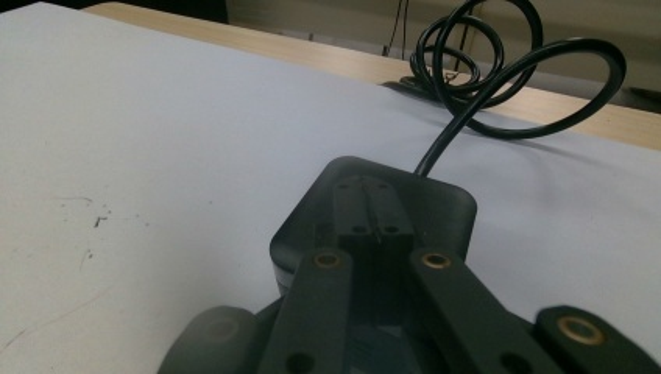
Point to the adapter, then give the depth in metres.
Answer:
(445, 206), 0.122 metres

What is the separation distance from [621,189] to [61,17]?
62.5cm

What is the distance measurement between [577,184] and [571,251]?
5.5 centimetres

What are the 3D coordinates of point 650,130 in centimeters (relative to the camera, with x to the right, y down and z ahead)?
(26.0, -4.6, 27.3)

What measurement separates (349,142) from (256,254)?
10.7cm

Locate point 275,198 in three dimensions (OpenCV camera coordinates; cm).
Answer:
(-3.3, 0.7, 20.2)

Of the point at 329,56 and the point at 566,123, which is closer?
the point at 566,123

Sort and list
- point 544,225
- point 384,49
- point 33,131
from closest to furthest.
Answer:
point 544,225, point 33,131, point 384,49

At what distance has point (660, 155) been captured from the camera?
0.22m

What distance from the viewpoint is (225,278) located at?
6.50 inches

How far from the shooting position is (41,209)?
0.20 meters

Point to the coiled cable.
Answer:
(499, 77)

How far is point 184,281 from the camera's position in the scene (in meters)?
0.16

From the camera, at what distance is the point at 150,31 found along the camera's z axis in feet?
1.31

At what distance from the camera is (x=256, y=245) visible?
179 mm

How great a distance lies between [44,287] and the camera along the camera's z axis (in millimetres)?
164

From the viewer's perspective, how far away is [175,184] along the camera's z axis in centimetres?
21.3

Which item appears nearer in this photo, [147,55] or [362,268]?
[362,268]

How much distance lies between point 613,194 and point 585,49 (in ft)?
0.30
